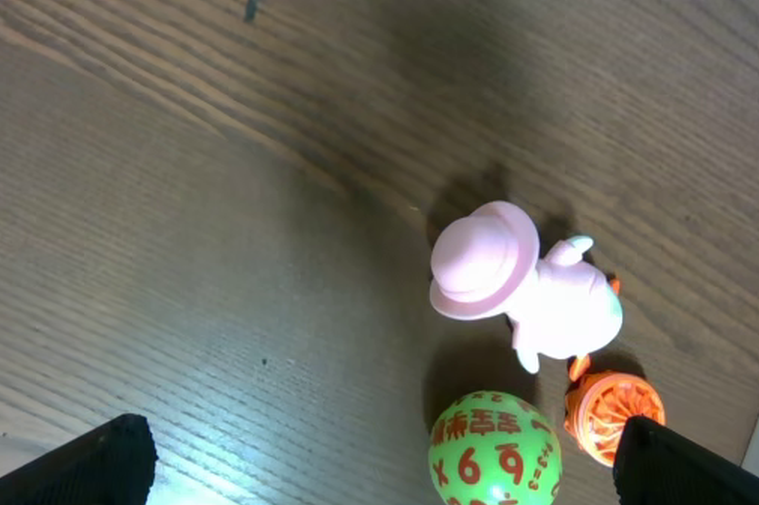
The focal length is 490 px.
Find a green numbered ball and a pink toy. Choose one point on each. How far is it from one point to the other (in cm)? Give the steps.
Green numbered ball: at (495, 444), depth ≈ 22.3 cm
Pink toy: at (555, 293), depth ≈ 25.1 cm
Offset across the image ≈ 7.7 cm
Depth offset = 25.1 - 22.3 = 2.8 cm
Total distance = sqrt(offset across the image^2 + depth offset^2) = sqrt(7.7^2 + 2.8^2) = 8.2 cm
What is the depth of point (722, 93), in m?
0.314
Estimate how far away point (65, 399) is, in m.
0.253
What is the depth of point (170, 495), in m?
0.258
